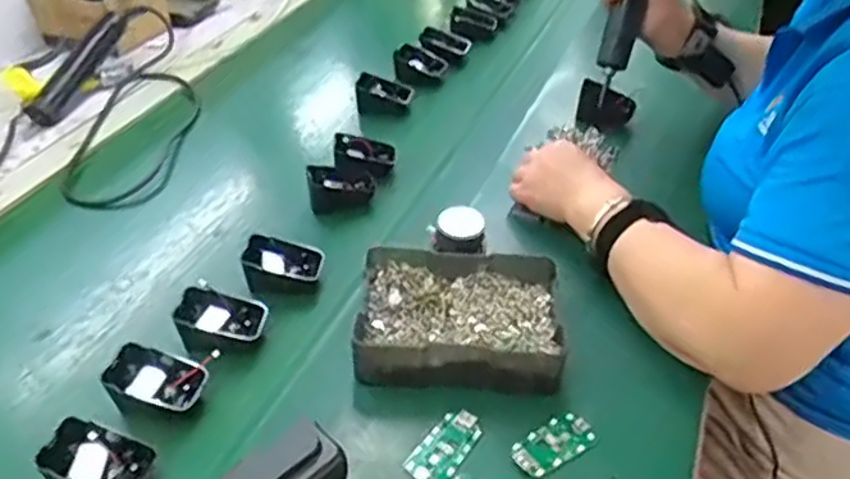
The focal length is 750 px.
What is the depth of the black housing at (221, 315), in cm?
61.4
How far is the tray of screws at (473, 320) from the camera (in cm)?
60.7
